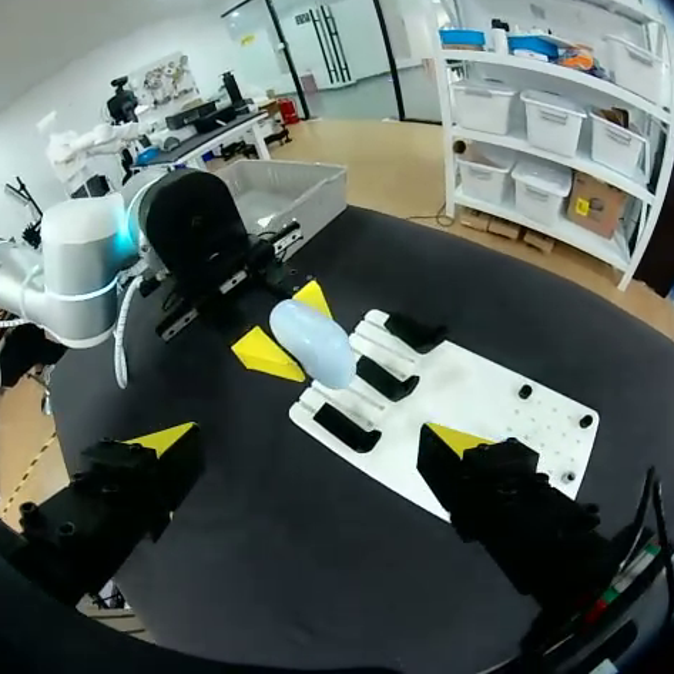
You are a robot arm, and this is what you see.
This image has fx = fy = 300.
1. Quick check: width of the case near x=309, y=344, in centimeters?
2.7 cm
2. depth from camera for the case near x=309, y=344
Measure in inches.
5.9 in
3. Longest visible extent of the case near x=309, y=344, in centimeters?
5.7 cm
